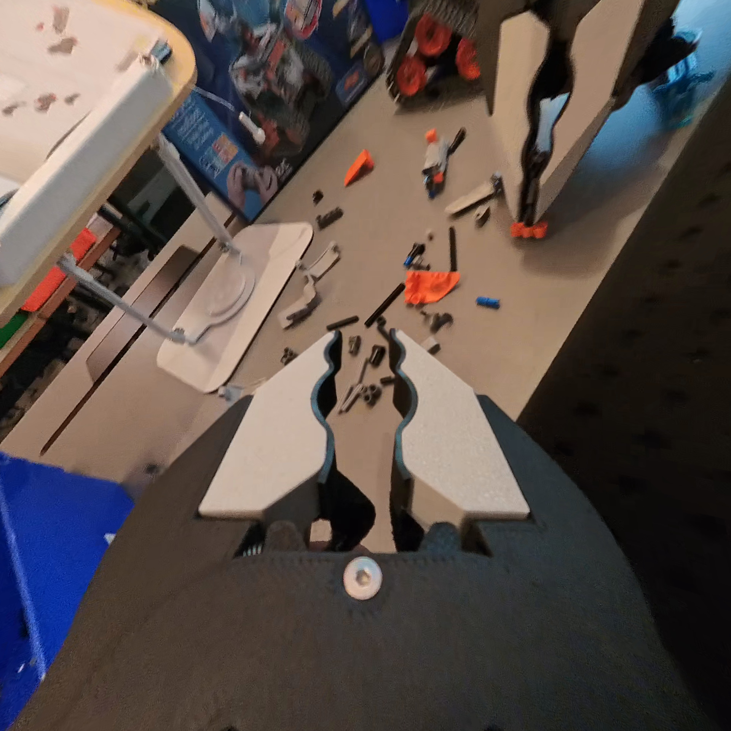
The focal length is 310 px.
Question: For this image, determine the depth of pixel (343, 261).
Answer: ~31 centimetres

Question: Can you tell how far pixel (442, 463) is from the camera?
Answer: ~7 centimetres

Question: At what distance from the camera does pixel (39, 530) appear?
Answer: ~19 centimetres

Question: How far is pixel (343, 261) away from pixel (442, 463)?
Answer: ~27 centimetres

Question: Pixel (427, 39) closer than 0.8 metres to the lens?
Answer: Yes

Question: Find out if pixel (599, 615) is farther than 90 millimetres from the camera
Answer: No

